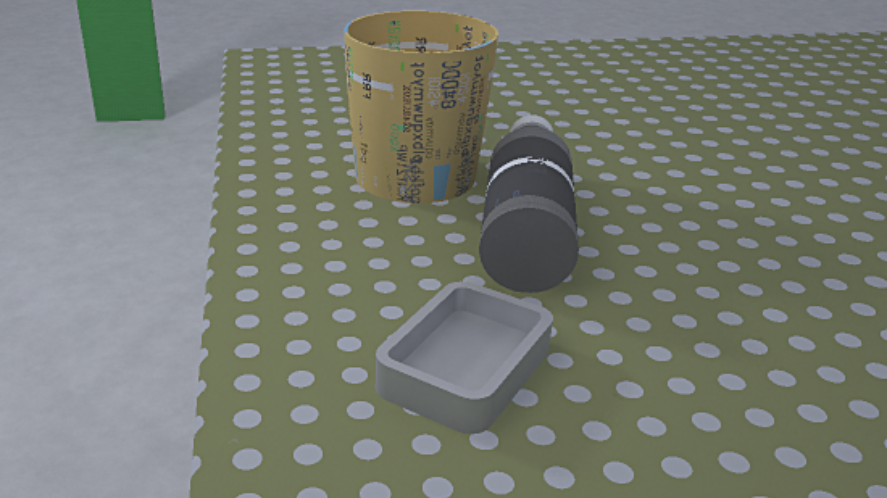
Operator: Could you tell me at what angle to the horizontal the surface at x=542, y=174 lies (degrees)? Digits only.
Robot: 11
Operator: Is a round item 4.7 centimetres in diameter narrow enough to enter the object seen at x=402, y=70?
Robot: yes
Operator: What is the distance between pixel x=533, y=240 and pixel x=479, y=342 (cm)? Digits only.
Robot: 6.7
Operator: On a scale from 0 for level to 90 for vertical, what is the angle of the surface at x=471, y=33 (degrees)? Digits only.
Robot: 88
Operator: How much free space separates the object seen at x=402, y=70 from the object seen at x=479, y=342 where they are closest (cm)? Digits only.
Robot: 12.5
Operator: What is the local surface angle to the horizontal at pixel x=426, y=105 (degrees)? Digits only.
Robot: 86
